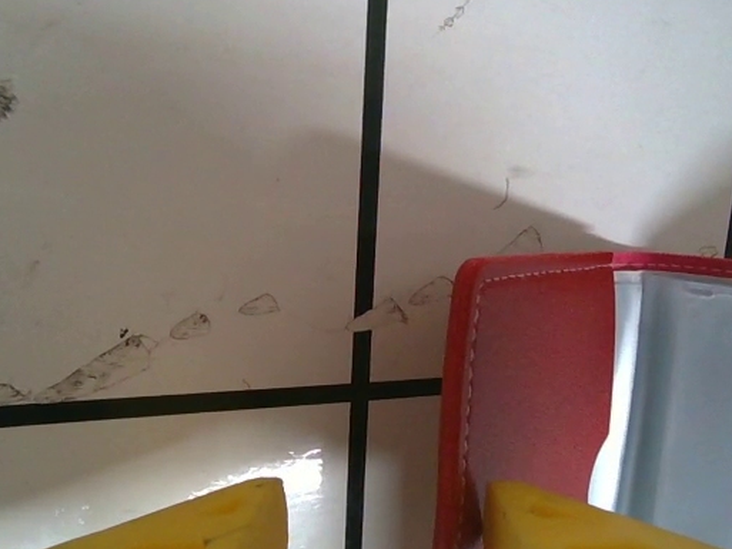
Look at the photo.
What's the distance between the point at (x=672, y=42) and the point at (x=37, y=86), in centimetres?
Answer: approx. 13 centimetres
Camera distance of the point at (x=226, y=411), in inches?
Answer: approx. 4 inches
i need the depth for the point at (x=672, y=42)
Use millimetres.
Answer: approx. 129 millimetres
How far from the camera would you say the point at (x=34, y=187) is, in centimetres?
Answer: approx. 9 centimetres
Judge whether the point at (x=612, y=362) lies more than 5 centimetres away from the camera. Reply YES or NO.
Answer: YES
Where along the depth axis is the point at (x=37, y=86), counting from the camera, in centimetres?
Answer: approx. 9 centimetres
